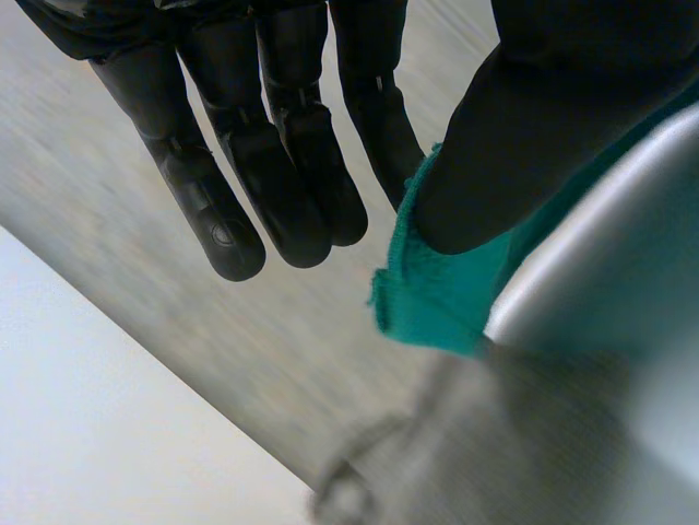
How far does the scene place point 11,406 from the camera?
47.4 cm

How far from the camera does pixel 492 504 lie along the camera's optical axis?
24.1 cm

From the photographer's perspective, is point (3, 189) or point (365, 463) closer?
point (365, 463)

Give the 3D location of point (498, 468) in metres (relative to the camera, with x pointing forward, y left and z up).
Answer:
(0.259, -0.090, -0.123)

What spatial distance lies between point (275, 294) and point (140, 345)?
0.618ft

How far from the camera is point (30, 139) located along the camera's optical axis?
53.4 cm

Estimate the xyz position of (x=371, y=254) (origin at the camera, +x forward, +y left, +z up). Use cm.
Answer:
(54.5, -2.7, 1.5)

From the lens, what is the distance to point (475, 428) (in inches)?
11.87

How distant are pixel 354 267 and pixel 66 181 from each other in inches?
15.01

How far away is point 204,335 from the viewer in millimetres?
552

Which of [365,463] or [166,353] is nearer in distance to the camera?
[365,463]

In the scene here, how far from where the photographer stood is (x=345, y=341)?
0.553 m

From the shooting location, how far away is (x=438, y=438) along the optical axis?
325mm

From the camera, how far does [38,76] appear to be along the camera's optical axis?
0.529 metres

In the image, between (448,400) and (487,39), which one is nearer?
(448,400)

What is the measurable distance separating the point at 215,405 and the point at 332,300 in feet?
0.677

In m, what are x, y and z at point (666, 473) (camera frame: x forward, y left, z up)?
(0.216, -0.161, -0.105)

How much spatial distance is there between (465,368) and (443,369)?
1.9cm

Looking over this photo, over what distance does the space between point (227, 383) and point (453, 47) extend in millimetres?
513

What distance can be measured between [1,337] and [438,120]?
0.564 metres

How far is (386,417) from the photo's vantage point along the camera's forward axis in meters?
0.559
